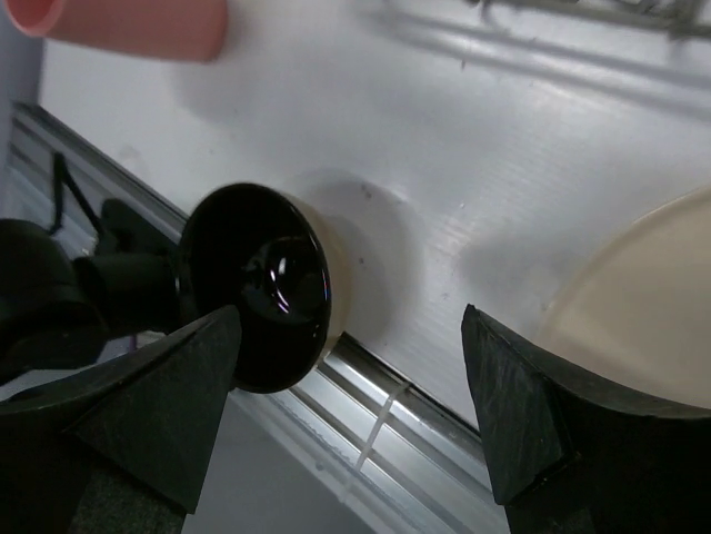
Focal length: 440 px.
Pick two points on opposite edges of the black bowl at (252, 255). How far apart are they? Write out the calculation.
Actual size ≈ 11.1 cm
Opposite edges: (243, 184), (266, 392)
Size in the image = sqrt((266 - 243)^2 + (392 - 184)^2) = 209 px
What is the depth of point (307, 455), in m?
0.300
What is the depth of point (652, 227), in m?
0.179
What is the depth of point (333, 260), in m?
0.221
